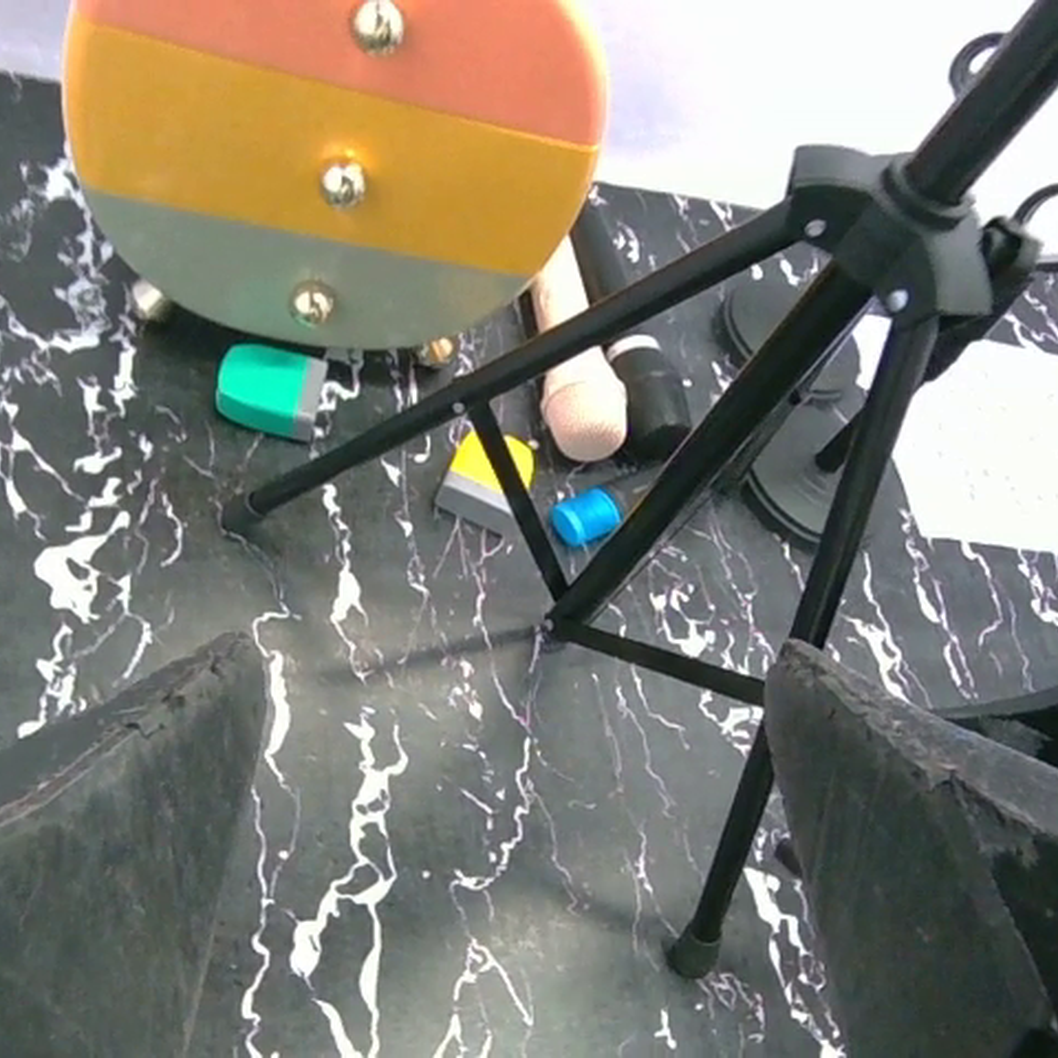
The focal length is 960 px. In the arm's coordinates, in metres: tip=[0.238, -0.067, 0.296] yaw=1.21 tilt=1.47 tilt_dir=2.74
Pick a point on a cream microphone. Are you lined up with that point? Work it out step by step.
Cream microphone: pixel (587, 397)
Spot straight below the gripper: (262, 957)
Gap right in the picture: about 0.130 m
Gap up in the picture: about 0.295 m
Picture right, in the arm's axes = (cos(yaw), sin(yaw)) = (cos(1.21), sin(1.21)) = (0.353, 0.936)
Picture up, in the arm's axes = (-sin(yaw), cos(yaw)) = (-0.936, 0.353)
Move = gap right * picture right + gap up * picture up = 0.130 * (0.353, 0.936) + 0.295 * (-0.936, 0.353) = (-0.230, 0.226) m
Target = tip + move = (0.238, -0.067) + (-0.230, 0.226) = (0.008, 0.159) m
Length of the move = sqrt((-0.230)^2 + 0.226^2) = 0.322 m
Lined up (within 0.02 m)? 0.322 >= 0.02, so no
